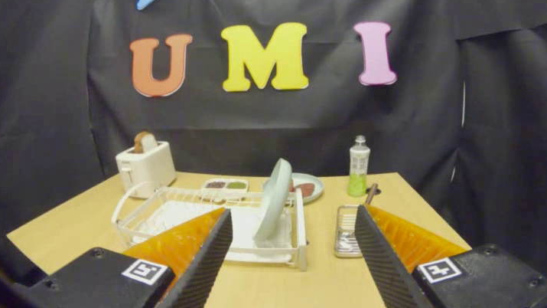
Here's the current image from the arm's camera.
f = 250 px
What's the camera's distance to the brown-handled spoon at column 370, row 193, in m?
0.717 meters
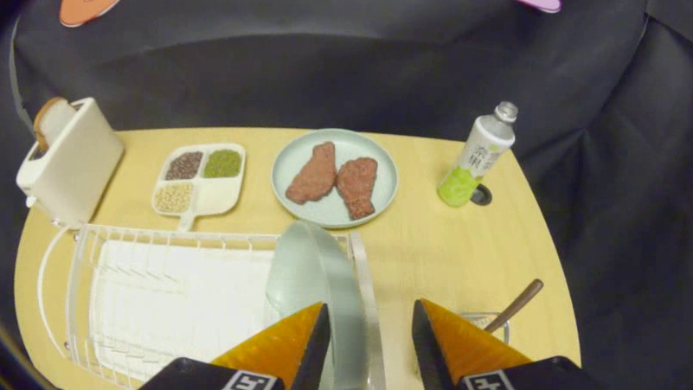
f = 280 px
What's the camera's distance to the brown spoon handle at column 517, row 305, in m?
0.213 meters
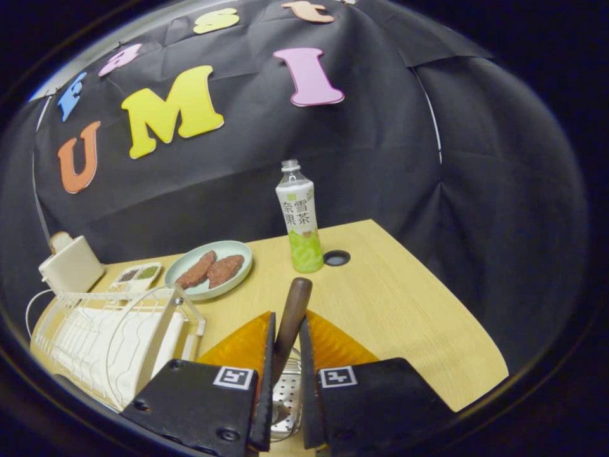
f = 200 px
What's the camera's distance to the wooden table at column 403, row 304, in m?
0.243 meters
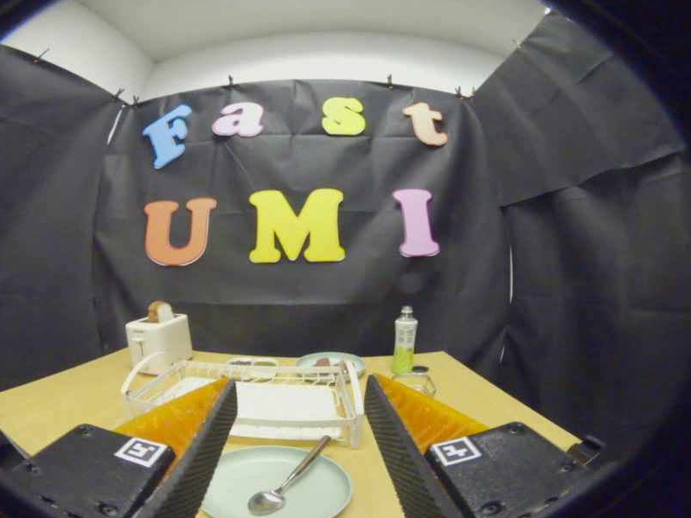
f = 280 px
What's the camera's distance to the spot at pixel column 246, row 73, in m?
1.087 meters
